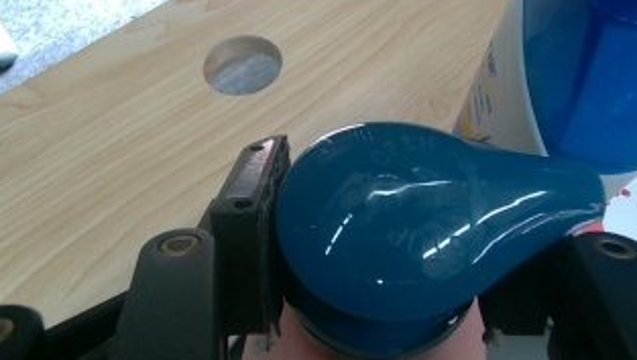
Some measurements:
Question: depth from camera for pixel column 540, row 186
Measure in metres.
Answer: The depth is 0.074 metres.

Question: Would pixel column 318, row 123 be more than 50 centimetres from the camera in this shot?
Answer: no

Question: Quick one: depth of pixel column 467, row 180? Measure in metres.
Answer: Roughly 0.075 metres from the viewpoint.

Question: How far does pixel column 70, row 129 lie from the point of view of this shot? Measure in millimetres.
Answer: 262 millimetres or so.

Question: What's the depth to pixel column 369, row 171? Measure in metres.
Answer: Pixel column 369, row 171 sits about 0.079 metres away.

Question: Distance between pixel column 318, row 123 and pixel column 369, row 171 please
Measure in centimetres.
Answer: Just about 18.0 centimetres.

